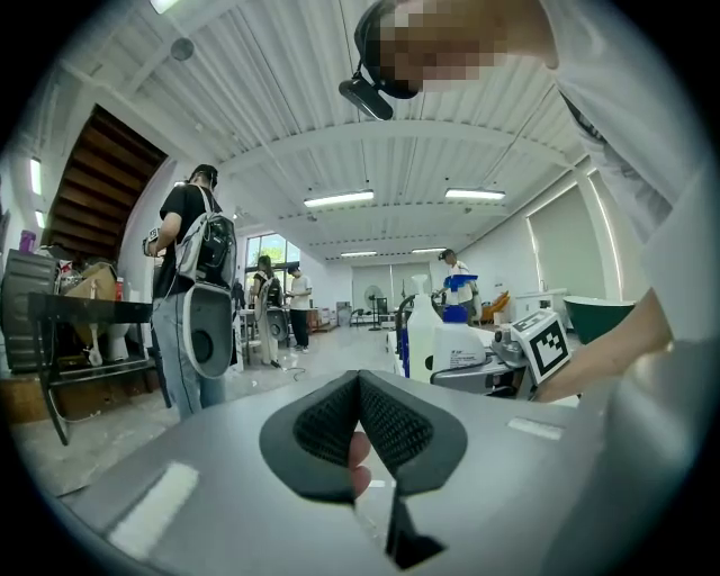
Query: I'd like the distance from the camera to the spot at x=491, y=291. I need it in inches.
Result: Roughly 159.7 inches.
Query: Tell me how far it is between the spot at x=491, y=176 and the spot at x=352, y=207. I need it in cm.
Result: Just about 274.6 centimetres.
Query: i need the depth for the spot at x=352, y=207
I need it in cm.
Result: Around 343.7 centimetres.
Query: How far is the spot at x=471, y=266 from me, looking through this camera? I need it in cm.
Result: About 484.3 centimetres from the camera.
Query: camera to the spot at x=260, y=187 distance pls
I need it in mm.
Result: It's 2448 millimetres away.
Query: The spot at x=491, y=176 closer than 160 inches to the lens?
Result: yes
